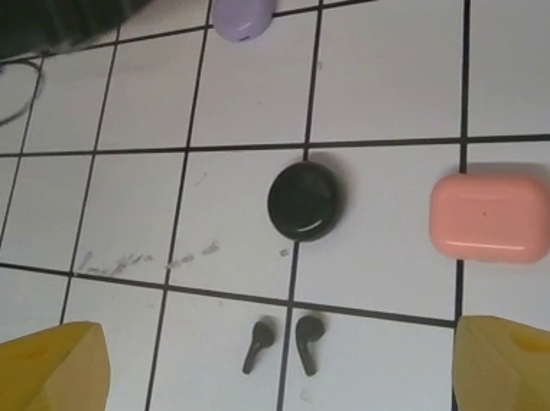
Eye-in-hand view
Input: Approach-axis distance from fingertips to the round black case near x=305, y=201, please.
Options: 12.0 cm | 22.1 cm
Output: 22.1 cm
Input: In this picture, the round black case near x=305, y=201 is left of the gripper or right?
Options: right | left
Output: right
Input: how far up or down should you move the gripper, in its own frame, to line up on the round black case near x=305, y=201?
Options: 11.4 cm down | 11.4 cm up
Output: 11.4 cm down
